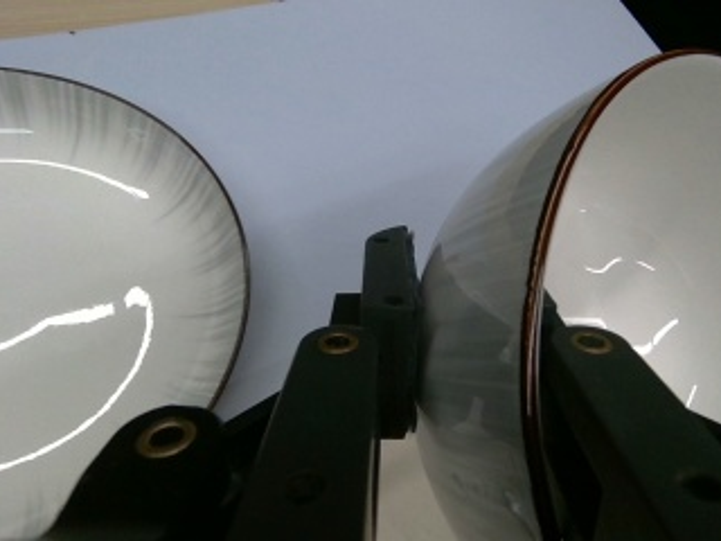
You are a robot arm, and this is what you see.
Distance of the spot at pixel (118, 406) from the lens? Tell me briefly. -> Close to 184 millimetres.
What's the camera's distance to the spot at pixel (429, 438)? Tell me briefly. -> Maybe 90 millimetres.
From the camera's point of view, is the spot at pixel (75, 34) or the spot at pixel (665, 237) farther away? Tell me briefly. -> The spot at pixel (75, 34) is further.
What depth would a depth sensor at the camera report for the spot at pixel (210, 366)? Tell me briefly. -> The spot at pixel (210, 366) sits about 198 millimetres away.
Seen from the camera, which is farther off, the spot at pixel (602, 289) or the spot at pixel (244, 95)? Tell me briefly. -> The spot at pixel (244, 95) is the more distant one.
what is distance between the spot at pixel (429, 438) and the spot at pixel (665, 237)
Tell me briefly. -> approx 127 millimetres
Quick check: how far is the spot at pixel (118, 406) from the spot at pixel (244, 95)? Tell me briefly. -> ~158 millimetres
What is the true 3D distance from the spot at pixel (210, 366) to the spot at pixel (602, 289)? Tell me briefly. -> I get 152 millimetres.
